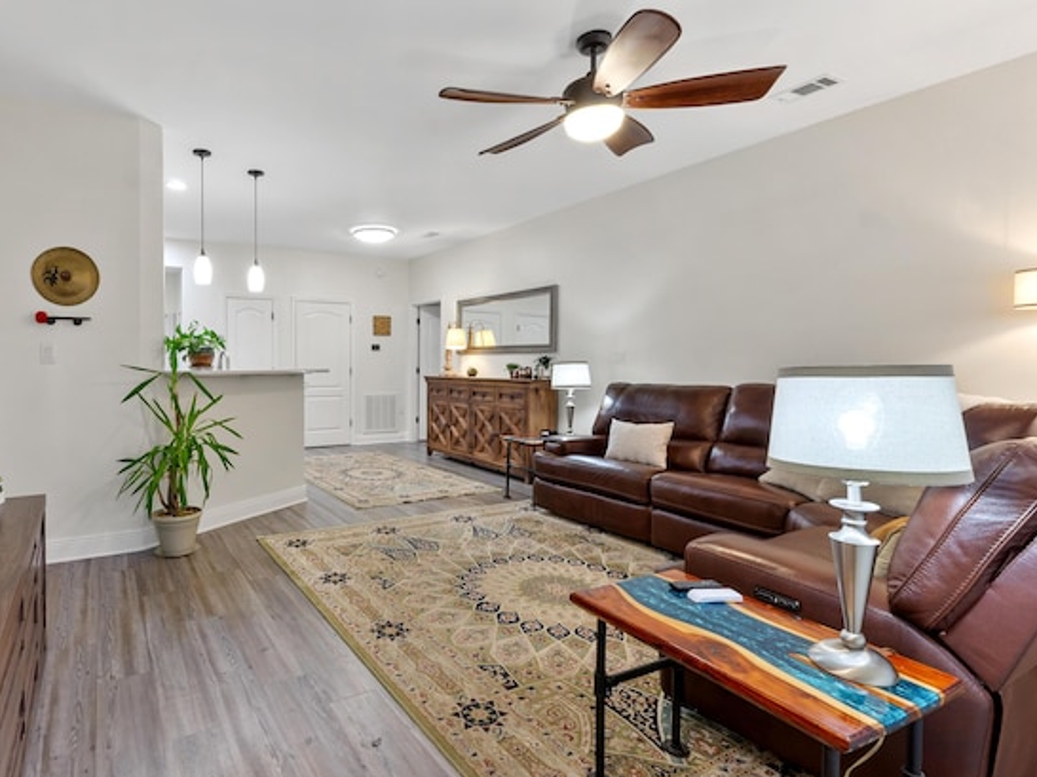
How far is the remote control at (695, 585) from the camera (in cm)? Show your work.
Edge pixels: (669, 586), (721, 585)
Real size across the line of sight ≈ 14.9 cm
Size in the image = √((721 - 669)² + (586 - 585)²) = 52 px
Focal length ≈ 590 px
Distance from the camera = focal length × real size / size in the image = 590 × 14.9 / 52 = 169.1 cm
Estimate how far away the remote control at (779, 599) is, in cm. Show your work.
Edge pixels: (752, 591), (801, 609)
Real size across the line of sight ≈ 14.9 cm
Size in the image = √((801 - 752)² + (609 - 591)²) = 52 px
Distance from the camera = focal length × real size / size in the image = 590 × 14.9 / 52 = 169.1 cm
